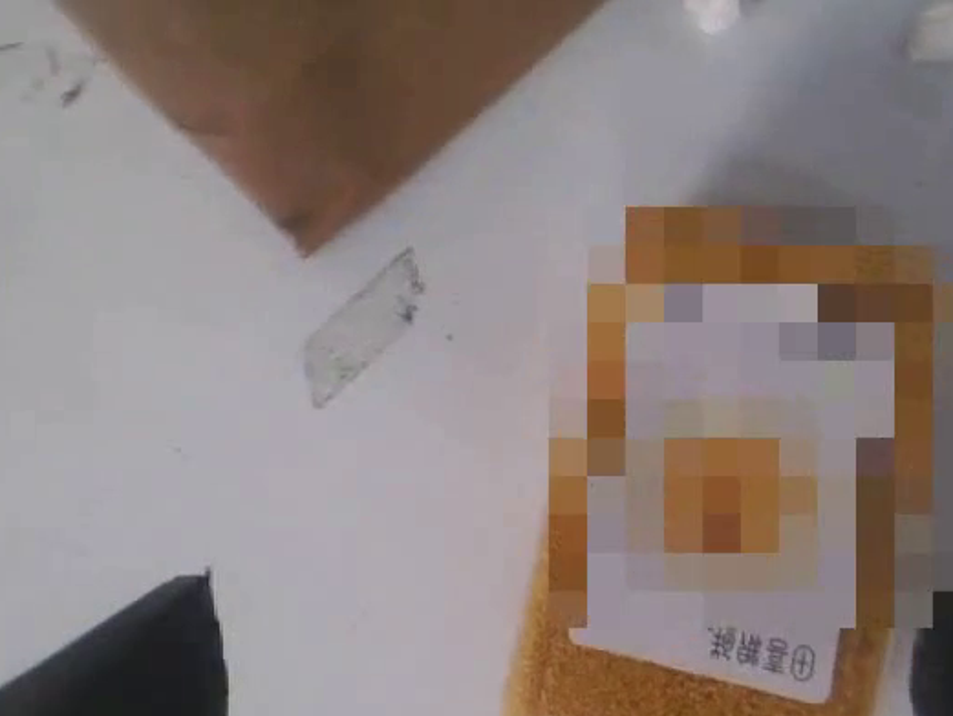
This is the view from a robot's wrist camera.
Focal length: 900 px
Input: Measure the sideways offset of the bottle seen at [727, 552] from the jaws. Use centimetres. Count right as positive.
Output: 3.5
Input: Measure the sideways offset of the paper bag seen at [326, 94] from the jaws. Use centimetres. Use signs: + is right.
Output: -6.3
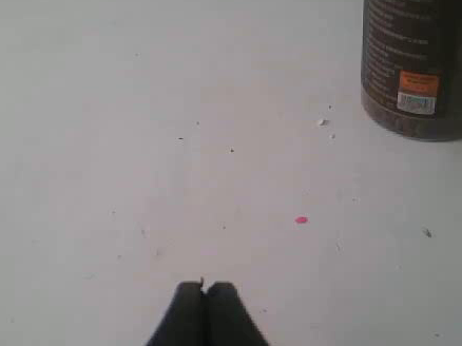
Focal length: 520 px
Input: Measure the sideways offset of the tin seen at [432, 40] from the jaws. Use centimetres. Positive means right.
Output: 10.9
